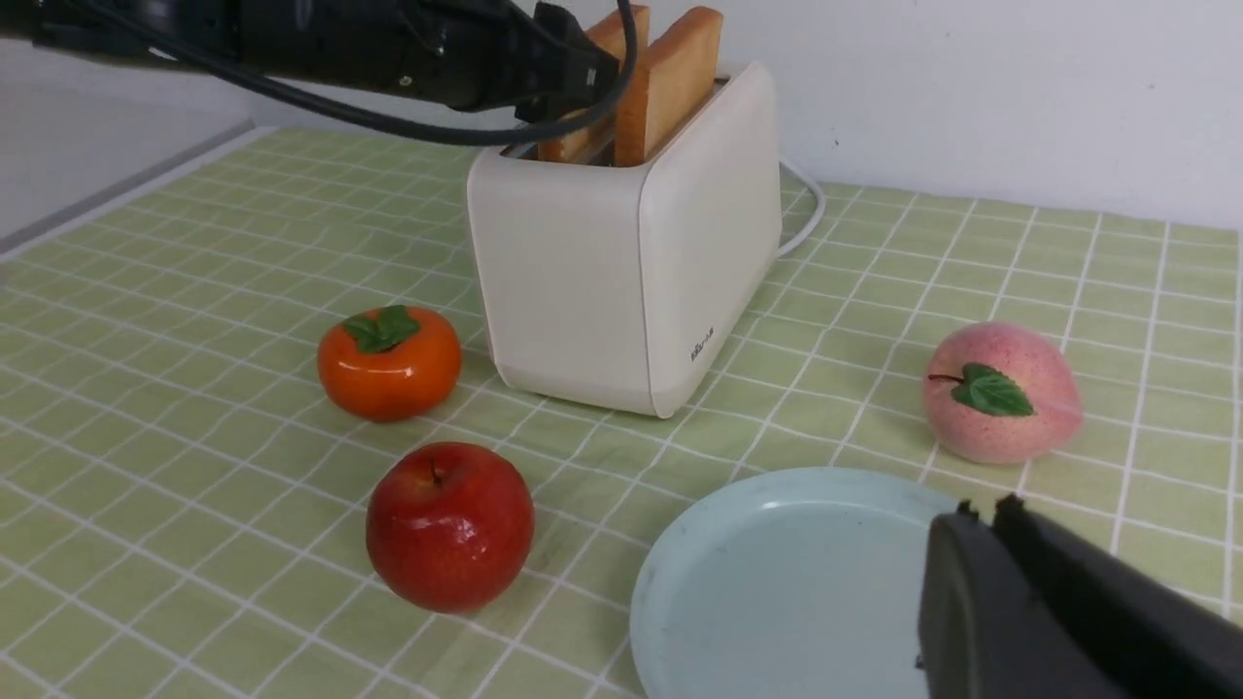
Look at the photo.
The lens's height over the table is 342 mm.
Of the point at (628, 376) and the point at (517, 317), the point at (517, 317) is higher.
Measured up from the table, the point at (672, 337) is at 74 mm.
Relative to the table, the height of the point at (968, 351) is 65 mm.
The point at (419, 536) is 62 mm above the table.
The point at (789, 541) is 0 mm above the table.
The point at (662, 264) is 121 mm above the table.
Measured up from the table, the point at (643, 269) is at 122 mm.
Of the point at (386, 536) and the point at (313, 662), the point at (386, 536) is higher.
